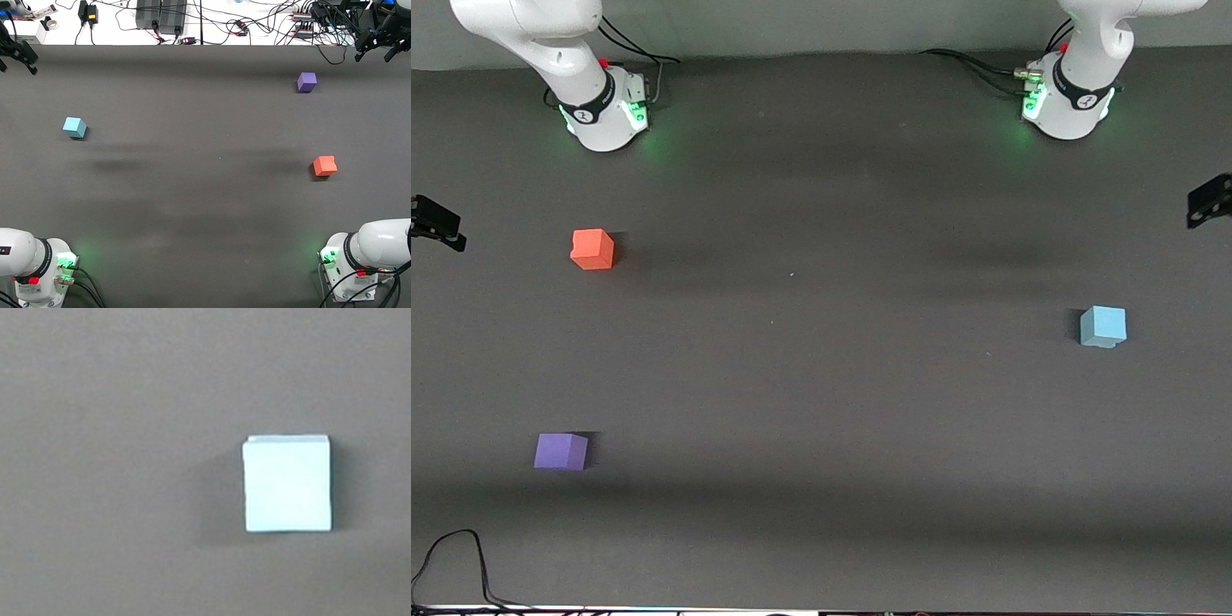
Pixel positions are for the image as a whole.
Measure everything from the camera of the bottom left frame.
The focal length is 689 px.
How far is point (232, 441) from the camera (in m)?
0.508
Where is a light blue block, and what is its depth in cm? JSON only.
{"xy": [289, 484], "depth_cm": 47.7}
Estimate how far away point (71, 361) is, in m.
0.494
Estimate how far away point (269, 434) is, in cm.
50.7
